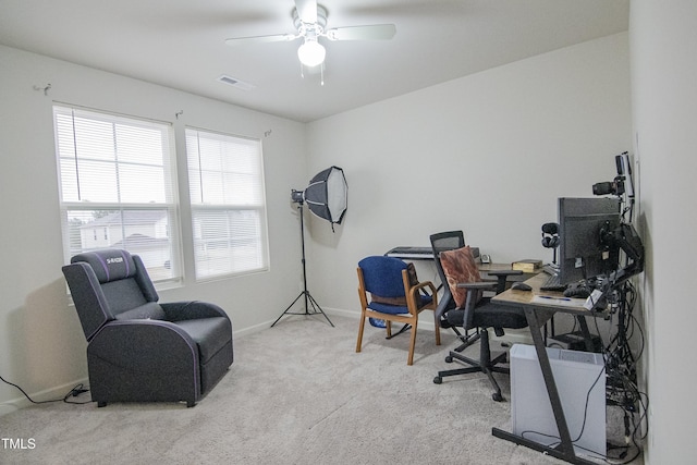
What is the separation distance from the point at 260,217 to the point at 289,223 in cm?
43

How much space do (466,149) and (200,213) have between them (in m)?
2.96

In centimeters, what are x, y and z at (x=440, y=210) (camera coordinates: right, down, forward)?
(102, -24, 372)

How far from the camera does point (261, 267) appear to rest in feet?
14.2

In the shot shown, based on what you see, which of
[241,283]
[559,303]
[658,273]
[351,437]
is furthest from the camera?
[241,283]

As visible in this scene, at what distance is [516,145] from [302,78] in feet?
7.14

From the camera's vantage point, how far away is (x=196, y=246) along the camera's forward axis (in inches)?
145

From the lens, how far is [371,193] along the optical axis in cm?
427

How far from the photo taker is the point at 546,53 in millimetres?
3006

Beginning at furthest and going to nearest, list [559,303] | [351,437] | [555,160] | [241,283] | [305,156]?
[305,156]
[241,283]
[555,160]
[351,437]
[559,303]

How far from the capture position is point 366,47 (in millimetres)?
2736

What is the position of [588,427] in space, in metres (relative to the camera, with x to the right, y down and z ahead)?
(1.24, 1.01, 1.74)

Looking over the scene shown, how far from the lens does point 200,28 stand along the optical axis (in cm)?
239

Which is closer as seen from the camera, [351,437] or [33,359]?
[351,437]

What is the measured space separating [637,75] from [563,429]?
1.99 m

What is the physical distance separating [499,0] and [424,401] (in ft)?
8.98

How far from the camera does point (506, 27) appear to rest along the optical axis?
8.36ft

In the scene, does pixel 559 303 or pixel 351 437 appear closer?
pixel 559 303

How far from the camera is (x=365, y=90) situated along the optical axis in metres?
3.73

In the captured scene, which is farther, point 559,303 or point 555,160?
point 555,160

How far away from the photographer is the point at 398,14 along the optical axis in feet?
7.68

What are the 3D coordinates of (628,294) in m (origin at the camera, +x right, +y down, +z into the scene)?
(2.06, 0.46, 2.47)

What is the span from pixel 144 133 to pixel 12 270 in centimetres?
157
